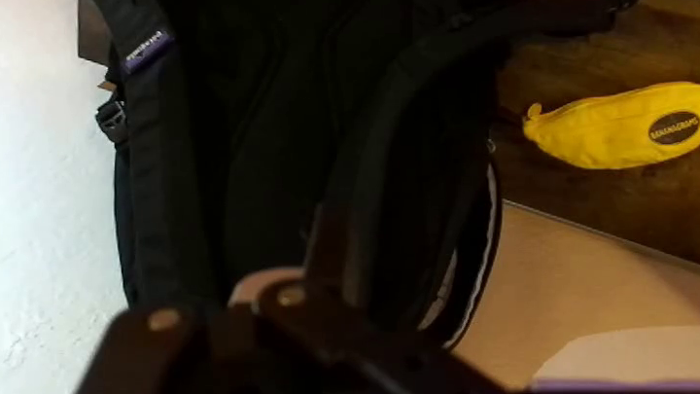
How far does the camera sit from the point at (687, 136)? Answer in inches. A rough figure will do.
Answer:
27 inches
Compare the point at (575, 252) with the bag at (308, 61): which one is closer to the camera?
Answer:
The bag at (308, 61)
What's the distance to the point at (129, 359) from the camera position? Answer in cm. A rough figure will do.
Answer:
10 centimeters
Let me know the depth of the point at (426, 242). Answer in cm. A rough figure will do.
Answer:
63 centimeters
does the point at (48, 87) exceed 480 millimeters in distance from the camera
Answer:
Yep
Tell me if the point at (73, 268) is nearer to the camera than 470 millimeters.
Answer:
Nope
